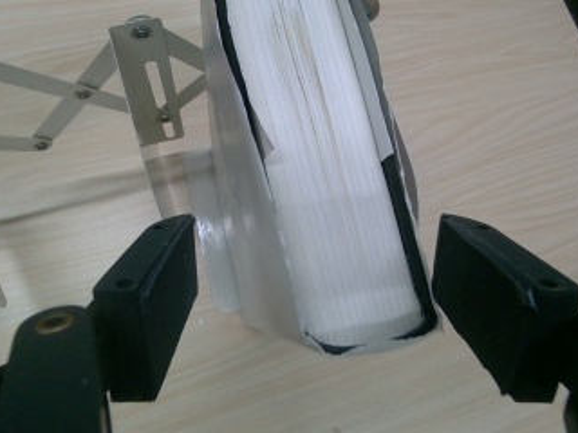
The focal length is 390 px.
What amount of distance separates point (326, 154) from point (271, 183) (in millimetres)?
18

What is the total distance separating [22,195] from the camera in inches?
11.27

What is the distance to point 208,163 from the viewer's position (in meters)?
0.323

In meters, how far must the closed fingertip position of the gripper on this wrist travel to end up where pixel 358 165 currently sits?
0.025

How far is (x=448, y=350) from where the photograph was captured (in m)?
0.327

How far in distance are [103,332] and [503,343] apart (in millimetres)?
74

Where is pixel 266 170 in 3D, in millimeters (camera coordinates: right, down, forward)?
(-6, -13, 109)

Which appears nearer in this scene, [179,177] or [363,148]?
[363,148]

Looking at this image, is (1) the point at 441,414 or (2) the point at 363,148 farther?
(1) the point at 441,414

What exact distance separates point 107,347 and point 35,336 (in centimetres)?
1.2

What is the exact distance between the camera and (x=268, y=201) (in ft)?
0.340

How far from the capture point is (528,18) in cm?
44.1

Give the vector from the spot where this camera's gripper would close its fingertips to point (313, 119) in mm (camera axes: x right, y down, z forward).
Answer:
(0, -35, 1)

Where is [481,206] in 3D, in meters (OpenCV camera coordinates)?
(0.178, -0.009, 0.368)

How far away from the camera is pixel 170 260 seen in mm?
81

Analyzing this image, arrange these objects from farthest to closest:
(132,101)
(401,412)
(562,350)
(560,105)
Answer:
(560,105) → (401,412) → (132,101) → (562,350)

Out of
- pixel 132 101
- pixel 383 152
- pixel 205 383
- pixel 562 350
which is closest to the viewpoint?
pixel 562 350

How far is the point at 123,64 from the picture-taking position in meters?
0.181

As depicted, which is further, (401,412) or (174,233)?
(401,412)

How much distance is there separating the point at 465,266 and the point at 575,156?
0.412 metres

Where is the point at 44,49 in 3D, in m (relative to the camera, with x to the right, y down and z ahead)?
(-0.206, -0.140, 0.318)

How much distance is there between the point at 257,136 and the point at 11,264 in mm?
258

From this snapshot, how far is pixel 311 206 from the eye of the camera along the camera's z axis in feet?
0.355

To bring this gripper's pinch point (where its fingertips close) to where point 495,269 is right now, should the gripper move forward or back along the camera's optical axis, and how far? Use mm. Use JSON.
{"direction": "back", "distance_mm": 35}

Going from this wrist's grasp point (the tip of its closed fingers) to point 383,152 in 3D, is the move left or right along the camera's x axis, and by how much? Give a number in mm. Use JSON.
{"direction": "right", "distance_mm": 21}

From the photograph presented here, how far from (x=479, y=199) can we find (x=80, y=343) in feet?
1.238

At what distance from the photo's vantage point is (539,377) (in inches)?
2.86
